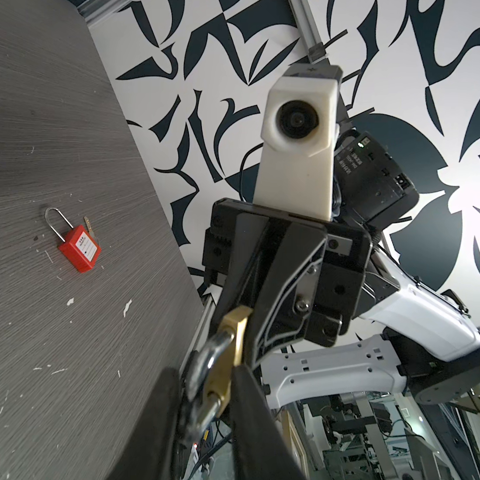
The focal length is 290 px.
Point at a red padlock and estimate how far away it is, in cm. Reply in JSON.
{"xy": [80, 249], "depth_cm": 37.5}
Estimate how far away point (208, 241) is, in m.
0.204
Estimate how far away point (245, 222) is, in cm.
17.5
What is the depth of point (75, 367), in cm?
33.2
